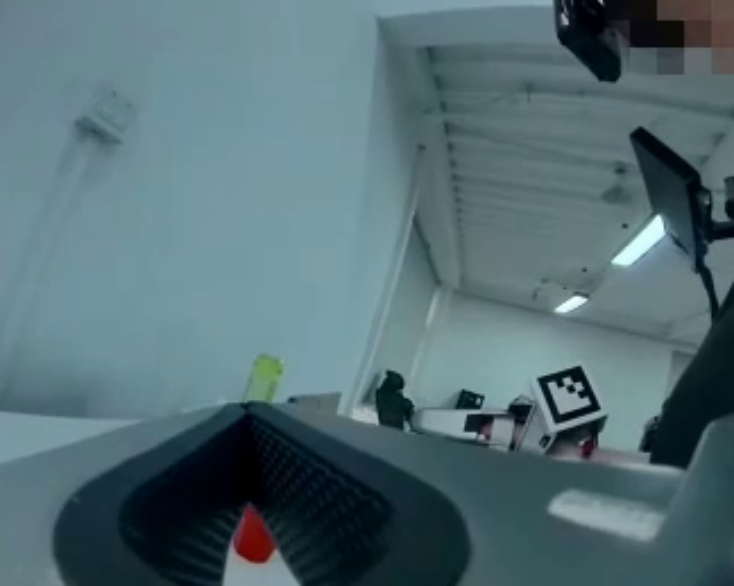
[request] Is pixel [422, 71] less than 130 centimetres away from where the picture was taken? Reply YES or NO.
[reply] NO
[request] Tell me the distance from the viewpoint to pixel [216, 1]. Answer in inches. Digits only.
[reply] 21.6
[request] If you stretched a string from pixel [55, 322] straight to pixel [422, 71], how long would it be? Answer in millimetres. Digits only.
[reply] 2046
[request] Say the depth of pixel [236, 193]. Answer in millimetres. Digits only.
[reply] 785
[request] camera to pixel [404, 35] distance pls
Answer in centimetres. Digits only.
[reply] 141.3
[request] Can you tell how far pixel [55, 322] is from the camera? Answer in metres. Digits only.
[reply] 0.426
